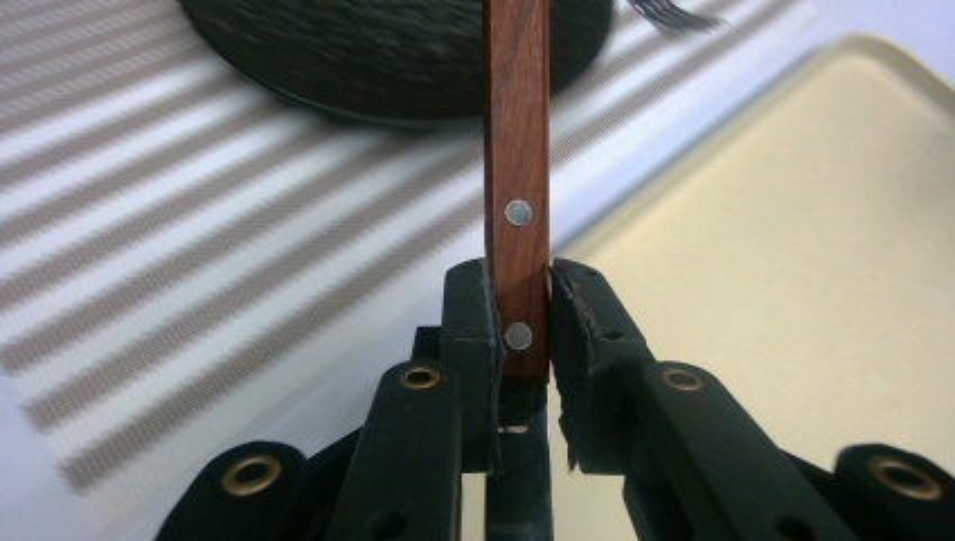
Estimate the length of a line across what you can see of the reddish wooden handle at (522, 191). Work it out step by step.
Physical span ≈ 1.2 cm
Opposite edges: (487, 191), (546, 191)
Span in the image = 546 − 487 = 59 px
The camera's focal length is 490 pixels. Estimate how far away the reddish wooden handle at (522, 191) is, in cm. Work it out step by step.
Distance = focal length × physical span / span in the image = 490 × 1.2 / 59 = 10.0 cm
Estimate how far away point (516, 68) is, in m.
0.097
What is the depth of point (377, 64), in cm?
21.6
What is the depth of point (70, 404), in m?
0.155
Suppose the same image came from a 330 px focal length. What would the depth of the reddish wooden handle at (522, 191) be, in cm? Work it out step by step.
Distance = focal length × physical span / span in the image = 330 × 1.2 / 59 = 6.7 cm
